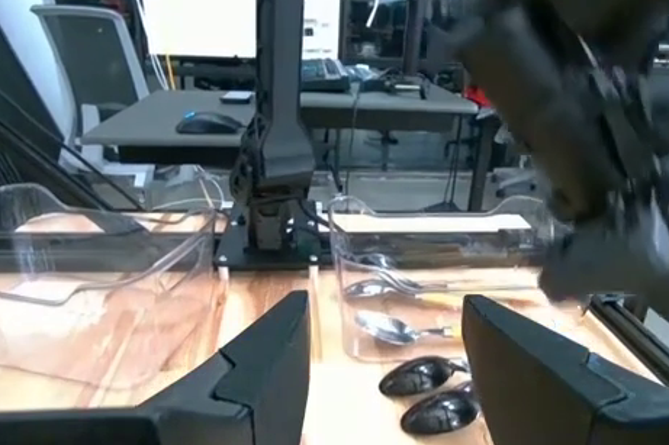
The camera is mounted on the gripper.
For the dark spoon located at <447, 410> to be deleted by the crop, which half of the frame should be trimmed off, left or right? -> Right
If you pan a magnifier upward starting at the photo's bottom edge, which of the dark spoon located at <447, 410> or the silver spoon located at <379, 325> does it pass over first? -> The dark spoon
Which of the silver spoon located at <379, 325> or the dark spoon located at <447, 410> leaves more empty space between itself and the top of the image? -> The dark spoon
